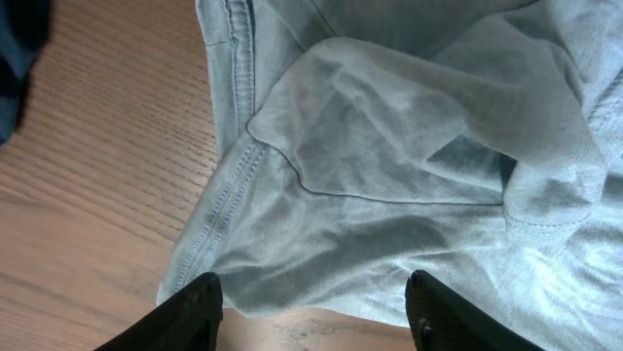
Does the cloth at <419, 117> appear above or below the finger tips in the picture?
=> above
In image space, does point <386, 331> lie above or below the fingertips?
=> below
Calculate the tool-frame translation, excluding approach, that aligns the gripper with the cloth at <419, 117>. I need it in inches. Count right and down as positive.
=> +1.9, -1.3
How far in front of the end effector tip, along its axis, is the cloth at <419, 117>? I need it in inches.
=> 2.7
